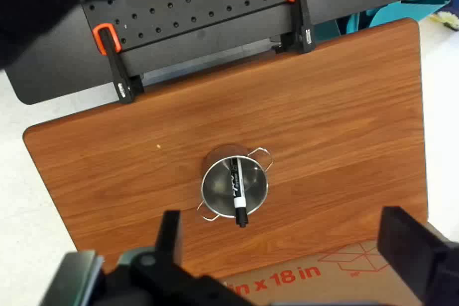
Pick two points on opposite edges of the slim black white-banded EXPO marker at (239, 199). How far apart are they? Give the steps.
Physical size: about 10.4 cm
Opposite edges: (235, 157), (242, 227)
Size in the image = sqrt((242 - 235)^2 + (227 - 157)^2) = 70 px
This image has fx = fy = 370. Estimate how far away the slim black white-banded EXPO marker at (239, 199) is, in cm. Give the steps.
Distance = focal length * physical size / size in the image = 370 * 10.4 / 70 = 55.0 cm
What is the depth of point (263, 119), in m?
0.557
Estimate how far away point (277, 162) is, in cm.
58.7
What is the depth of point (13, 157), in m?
1.332
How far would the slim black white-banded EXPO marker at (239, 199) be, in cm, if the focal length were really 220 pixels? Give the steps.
Distance = focal length * physical size / size in the image = 220 * 10.4 / 70 = 32.7 cm
